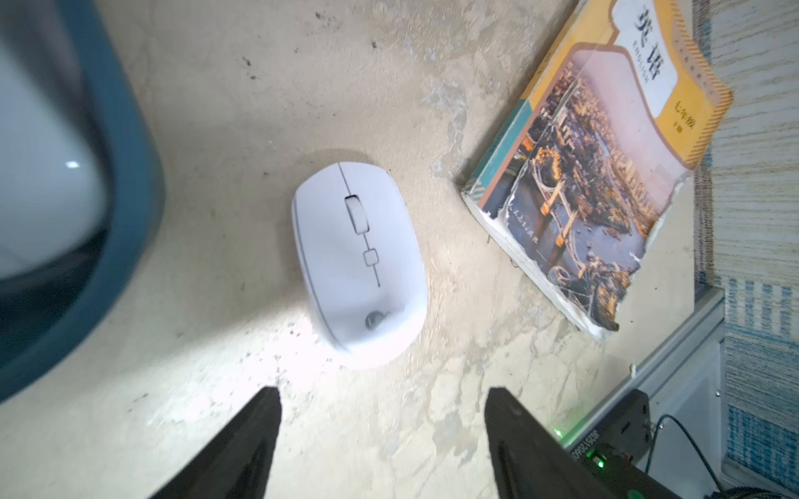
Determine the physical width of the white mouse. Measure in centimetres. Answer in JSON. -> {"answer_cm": 5.6}
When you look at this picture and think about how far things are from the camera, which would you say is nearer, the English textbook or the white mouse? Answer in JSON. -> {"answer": "white mouse"}
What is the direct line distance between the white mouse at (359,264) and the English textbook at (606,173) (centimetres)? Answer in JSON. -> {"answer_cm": 20.9}
